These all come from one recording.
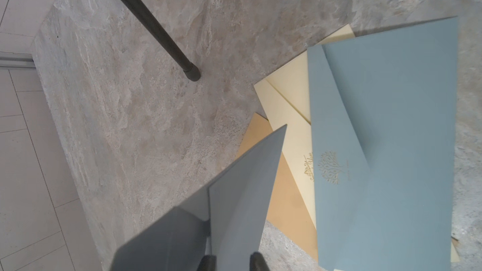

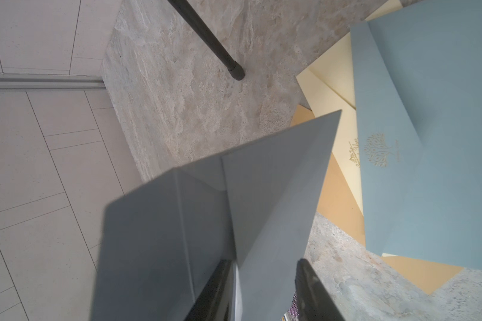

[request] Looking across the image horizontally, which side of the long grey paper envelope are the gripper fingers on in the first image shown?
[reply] Left
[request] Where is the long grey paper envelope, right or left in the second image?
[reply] Right
